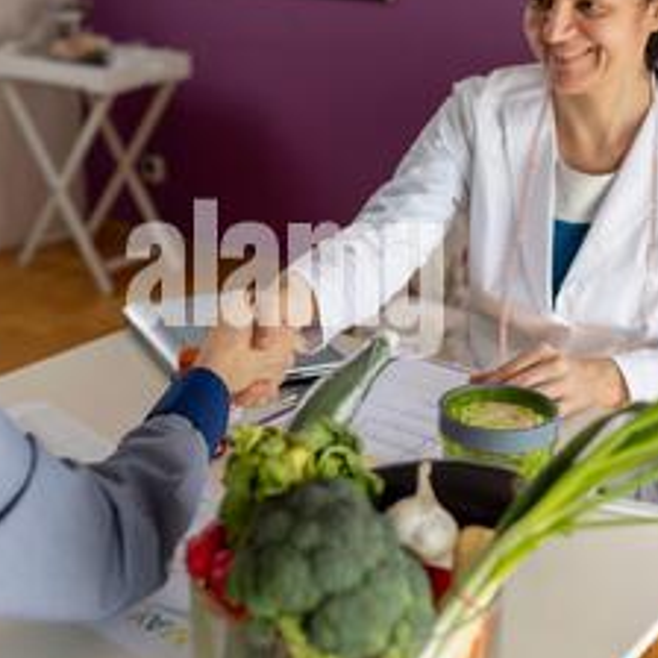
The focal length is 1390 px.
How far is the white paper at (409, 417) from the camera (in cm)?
155.2
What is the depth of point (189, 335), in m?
1.738
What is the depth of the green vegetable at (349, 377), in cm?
140.1
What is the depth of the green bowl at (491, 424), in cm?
131.1
